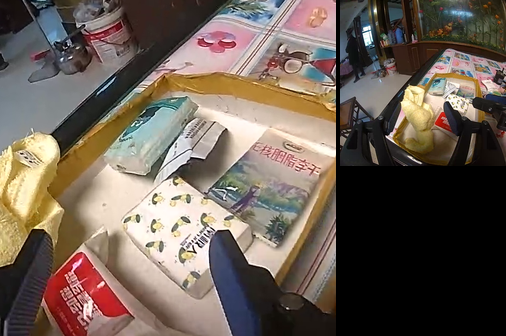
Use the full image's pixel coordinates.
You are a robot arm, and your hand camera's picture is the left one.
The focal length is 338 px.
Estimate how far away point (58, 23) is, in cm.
280.3
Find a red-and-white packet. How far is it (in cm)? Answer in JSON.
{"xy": [88, 304], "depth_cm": 17.6}
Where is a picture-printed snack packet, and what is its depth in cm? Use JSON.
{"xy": [272, 183], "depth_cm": 21.3}
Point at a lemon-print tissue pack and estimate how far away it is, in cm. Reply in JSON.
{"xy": [184, 232], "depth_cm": 19.8}
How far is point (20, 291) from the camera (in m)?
0.083
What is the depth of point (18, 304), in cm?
8.0
